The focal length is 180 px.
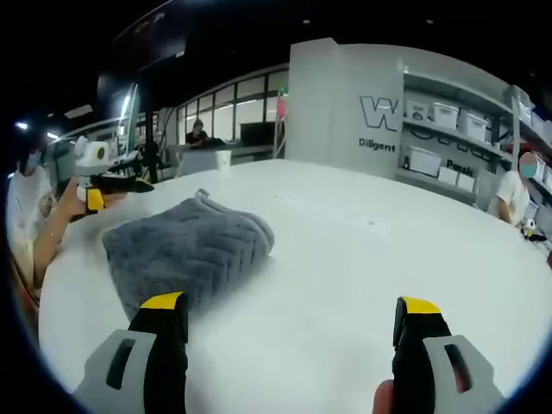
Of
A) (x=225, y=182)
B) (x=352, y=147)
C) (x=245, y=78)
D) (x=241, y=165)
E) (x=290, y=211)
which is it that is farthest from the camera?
(x=245, y=78)

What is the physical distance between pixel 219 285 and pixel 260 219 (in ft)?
0.301

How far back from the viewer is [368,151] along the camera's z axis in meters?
2.258

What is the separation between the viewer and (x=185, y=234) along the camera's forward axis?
16.7cm

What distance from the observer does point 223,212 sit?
0.224 m

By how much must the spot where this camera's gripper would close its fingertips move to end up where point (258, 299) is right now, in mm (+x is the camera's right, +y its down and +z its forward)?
(-39, 31, 42)

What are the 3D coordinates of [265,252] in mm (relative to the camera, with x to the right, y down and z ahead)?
(-23, 43, 204)

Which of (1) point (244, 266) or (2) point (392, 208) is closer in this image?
(1) point (244, 266)

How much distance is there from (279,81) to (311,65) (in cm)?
119.3

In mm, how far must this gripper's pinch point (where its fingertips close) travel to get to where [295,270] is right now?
88

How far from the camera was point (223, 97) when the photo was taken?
13.291ft

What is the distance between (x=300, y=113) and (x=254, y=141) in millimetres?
1397

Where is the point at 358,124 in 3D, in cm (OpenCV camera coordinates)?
(102.9, -127.1, 220.6)

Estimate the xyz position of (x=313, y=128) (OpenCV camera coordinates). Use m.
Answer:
(0.431, -1.326, 2.552)

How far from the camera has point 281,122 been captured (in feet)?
8.227

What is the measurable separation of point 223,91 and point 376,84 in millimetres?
3987

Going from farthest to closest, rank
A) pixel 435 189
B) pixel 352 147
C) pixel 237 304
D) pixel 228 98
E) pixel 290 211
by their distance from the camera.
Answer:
pixel 228 98
pixel 352 147
pixel 435 189
pixel 290 211
pixel 237 304

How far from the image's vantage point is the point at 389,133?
1.999 m

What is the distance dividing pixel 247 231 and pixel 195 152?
8.856 ft

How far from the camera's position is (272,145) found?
3112mm

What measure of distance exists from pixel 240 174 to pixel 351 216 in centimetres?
47.8

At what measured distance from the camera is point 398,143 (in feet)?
4.884

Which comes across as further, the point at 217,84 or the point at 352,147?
the point at 217,84

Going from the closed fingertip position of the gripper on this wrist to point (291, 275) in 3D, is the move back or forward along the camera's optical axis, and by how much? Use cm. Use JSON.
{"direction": "forward", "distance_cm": 7.8}

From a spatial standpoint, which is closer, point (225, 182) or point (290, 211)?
point (290, 211)

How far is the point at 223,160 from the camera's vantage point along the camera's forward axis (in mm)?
739

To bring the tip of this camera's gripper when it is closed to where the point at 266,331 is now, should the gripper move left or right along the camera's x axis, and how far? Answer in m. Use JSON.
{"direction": "left", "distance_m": 0.028}
